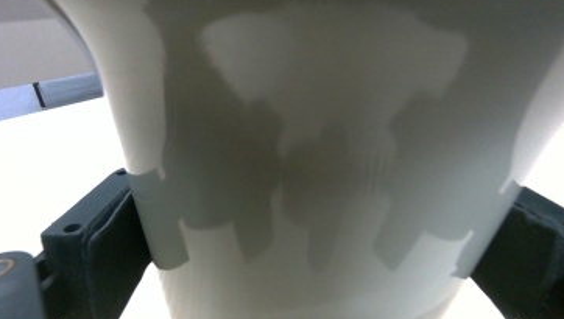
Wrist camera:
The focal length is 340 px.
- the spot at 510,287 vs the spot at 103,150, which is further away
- The spot at 103,150
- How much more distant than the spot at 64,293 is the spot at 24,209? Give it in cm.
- 17 centimeters
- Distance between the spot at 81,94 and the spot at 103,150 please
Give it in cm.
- 200 centimeters
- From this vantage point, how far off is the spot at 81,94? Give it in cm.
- 197 centimeters
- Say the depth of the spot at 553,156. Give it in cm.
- 32 centimeters
